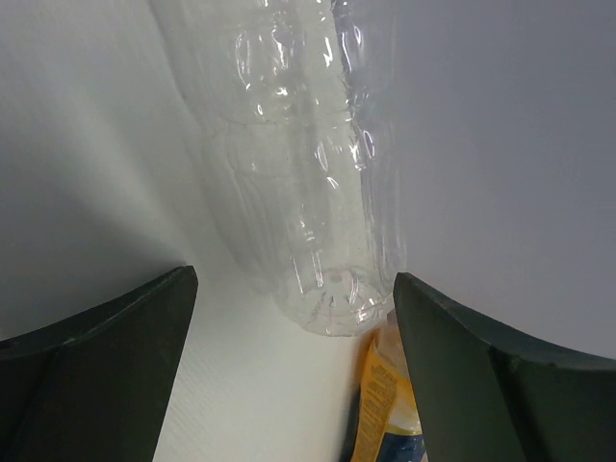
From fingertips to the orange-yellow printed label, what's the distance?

163 mm.

